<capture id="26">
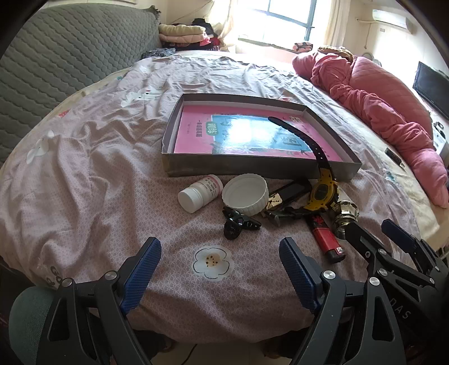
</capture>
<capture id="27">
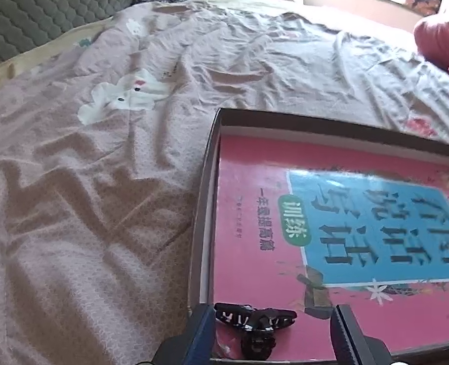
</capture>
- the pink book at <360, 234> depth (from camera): 0.203 m
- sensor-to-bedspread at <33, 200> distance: 0.215 m
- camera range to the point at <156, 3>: 0.878 m
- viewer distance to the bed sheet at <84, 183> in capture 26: 0.179 m
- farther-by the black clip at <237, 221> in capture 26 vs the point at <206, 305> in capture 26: 0.041 m
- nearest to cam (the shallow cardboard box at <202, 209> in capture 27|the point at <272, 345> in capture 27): The point at <272, 345> in capture 27
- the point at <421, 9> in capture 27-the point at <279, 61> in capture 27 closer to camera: The point at <279, 61> in capture 27
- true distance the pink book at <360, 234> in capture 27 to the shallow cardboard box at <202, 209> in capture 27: 0.115 m
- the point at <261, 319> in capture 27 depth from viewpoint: 0.134 m
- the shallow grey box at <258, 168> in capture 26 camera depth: 0.204 m
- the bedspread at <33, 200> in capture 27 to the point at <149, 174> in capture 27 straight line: 0.102 m
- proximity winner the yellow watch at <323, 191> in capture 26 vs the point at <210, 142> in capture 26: The yellow watch at <323, 191> in capture 26
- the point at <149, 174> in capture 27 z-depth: 0.238 m
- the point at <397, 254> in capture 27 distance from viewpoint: 0.189 m
